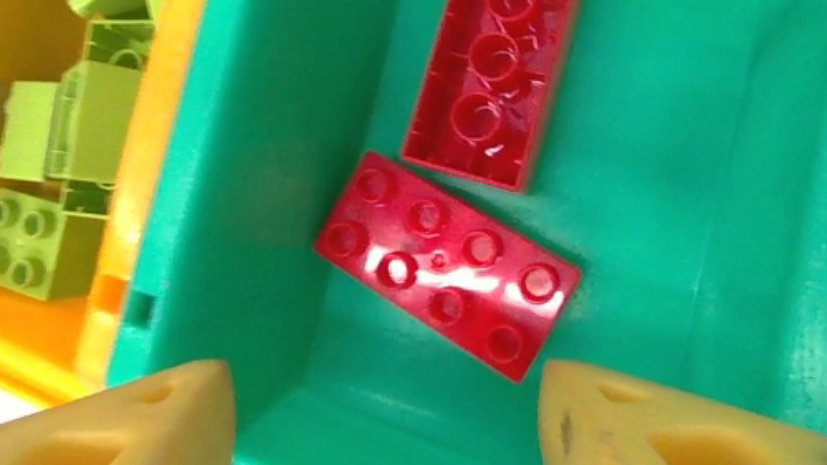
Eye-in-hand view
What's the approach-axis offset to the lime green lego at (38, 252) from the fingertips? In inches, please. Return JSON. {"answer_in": 4}
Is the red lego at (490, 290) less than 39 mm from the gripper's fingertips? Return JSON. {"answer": false}
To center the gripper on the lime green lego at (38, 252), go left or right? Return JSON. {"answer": "left"}
